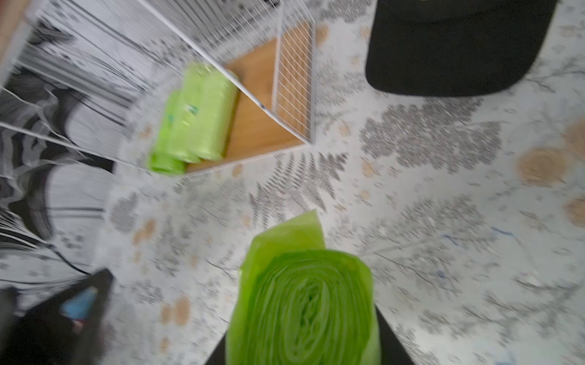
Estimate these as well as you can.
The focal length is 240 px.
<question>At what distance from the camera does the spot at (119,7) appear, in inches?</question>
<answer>Close to 19.6 inches.</answer>
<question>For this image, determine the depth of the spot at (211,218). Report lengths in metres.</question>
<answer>0.398 metres or so.</answer>
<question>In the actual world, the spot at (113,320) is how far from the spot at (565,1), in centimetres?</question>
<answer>About 75.0 centimetres.</answer>
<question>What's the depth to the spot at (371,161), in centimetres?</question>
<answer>Maybe 26.6 centimetres.</answer>
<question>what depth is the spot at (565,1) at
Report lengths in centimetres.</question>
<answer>Roughly 19.5 centimetres.</answer>
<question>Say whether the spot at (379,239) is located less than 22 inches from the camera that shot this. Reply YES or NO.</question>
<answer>YES</answer>
